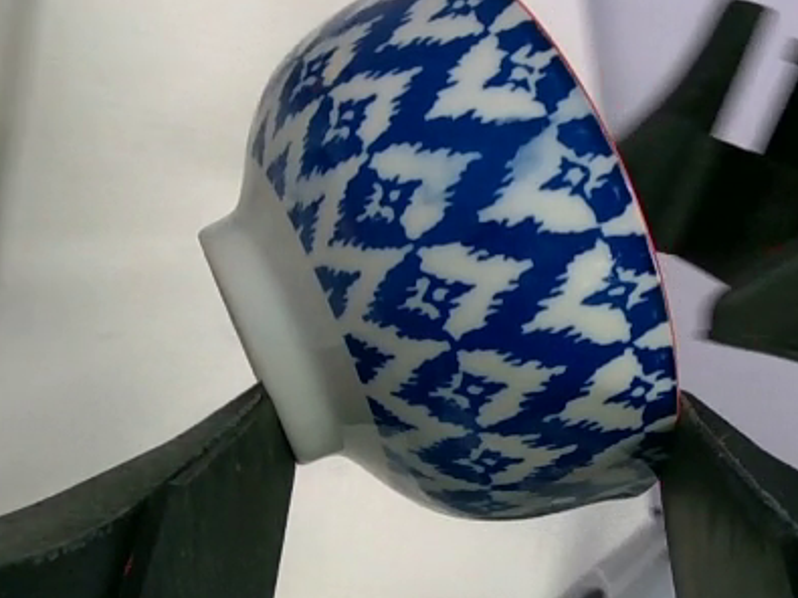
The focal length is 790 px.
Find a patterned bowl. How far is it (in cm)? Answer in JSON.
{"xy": [459, 241], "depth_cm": 11.3}
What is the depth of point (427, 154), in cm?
11.4
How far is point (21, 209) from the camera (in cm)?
34.2
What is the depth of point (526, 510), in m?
0.140
